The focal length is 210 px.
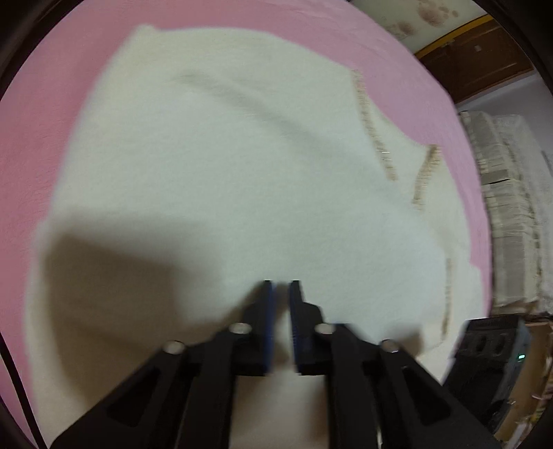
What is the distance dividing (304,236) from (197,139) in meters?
0.102

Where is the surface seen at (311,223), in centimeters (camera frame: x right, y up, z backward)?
(2.6, 0.7, -15.5)

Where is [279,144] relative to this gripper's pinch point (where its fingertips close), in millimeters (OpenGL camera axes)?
(3, 102, -22)

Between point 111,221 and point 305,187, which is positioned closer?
point 111,221

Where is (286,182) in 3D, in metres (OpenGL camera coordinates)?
(0.007, 0.037, -0.151)

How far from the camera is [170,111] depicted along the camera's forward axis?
4.80 inches

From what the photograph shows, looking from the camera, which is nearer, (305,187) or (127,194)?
(127,194)

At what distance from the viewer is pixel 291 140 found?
0.515 feet

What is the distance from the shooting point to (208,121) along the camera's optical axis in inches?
5.18

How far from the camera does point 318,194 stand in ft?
0.528

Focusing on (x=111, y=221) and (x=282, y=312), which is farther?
(x=282, y=312)

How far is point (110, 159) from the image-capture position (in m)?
0.107

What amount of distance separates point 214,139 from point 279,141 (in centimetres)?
5.0

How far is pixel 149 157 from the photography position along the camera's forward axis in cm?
11.7

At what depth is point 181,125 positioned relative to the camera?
0.124 metres

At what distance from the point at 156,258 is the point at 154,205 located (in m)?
0.032

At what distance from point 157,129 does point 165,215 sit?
2.49 inches

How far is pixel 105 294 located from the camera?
0.320ft

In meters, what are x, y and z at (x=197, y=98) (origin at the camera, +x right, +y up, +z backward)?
(-0.059, 0.101, -0.129)

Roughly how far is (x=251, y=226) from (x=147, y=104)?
0.412 ft

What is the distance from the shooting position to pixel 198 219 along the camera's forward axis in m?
0.125

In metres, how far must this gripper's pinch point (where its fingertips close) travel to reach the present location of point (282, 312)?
0.022

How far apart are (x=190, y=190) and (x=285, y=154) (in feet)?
0.246
